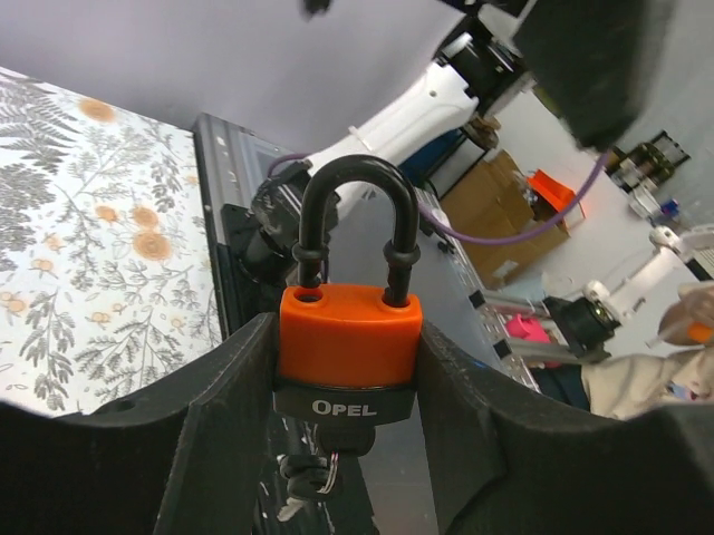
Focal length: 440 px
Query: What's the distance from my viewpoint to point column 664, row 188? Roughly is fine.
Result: Close to 205 centimeters.
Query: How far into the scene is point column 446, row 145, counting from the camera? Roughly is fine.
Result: That's 244 centimeters.
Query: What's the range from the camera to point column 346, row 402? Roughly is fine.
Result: Estimated at 13 centimeters.
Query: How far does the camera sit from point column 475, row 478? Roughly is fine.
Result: Roughly 7 centimeters.
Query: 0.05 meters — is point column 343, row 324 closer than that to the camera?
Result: no
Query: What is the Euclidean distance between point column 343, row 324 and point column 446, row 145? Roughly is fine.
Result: Estimated: 249 centimeters.
